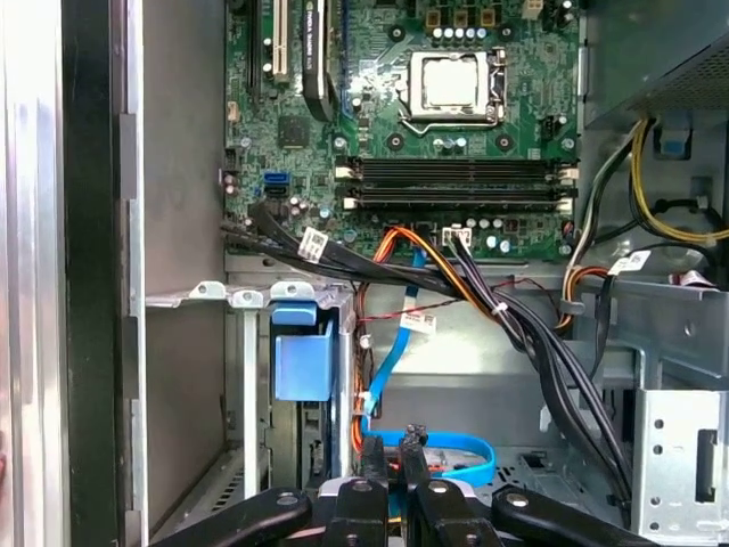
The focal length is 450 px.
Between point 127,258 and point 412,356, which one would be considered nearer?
point 127,258

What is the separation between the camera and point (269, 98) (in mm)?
312

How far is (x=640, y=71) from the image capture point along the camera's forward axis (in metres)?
0.25

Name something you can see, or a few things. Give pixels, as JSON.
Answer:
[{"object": "blue cable", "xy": [456, 446]}]

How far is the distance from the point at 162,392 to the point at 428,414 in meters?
0.19

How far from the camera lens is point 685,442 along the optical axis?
0.17 m

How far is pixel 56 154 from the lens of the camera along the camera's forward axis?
1.120 feet

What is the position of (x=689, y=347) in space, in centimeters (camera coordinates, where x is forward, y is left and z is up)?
(19.2, -14.1, -2.9)

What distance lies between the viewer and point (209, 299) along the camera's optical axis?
0.18 metres

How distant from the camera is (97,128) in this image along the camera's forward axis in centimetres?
16.1

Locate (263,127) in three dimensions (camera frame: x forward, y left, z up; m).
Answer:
(0.314, 0.069, 0.107)

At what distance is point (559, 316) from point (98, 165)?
0.953 ft

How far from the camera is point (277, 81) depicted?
31.1 centimetres

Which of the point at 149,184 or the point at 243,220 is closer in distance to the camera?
the point at 149,184

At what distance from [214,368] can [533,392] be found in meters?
0.23

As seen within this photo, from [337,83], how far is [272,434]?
20.3cm

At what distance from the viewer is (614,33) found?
276 mm

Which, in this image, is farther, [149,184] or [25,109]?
[25,109]
